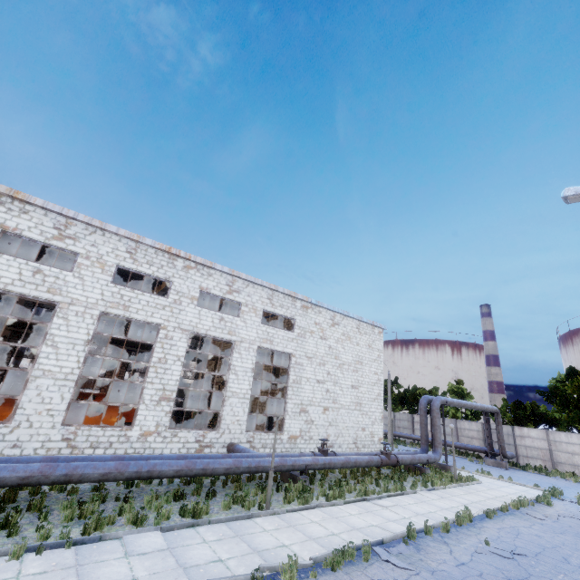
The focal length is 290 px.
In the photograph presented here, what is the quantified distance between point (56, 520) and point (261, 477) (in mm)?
8618

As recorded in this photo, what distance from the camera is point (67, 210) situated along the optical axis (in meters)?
14.0

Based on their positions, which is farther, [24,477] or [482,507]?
[482,507]

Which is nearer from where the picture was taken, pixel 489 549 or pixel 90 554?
pixel 90 554

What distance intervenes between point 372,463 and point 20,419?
17.1 meters

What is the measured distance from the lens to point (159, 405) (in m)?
14.8

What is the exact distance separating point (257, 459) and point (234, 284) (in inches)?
401

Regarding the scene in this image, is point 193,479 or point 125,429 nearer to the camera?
point 193,479

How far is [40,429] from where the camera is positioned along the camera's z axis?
11977 mm

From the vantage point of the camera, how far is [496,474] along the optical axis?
23.5m

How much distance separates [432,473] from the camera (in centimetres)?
1961

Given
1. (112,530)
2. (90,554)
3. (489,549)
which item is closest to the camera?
(90,554)

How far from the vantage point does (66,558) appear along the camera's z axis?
21.7 ft

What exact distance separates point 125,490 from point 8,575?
5553mm

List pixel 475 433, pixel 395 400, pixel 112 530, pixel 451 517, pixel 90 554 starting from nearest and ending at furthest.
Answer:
1. pixel 90 554
2. pixel 112 530
3. pixel 451 517
4. pixel 475 433
5. pixel 395 400

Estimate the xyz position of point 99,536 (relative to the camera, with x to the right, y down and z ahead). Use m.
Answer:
(-4.87, 6.28, 7.41)

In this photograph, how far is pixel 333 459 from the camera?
1520 cm

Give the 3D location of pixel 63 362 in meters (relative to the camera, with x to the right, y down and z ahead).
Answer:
(-10.05, 3.24, 12.89)

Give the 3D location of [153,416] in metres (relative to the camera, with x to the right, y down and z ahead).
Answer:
(-6.83, 6.33, 14.53)

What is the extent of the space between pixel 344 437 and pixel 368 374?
5.56 meters

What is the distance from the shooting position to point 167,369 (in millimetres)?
15391

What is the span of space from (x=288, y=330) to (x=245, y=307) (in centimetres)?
539

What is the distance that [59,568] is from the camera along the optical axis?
6.24 m
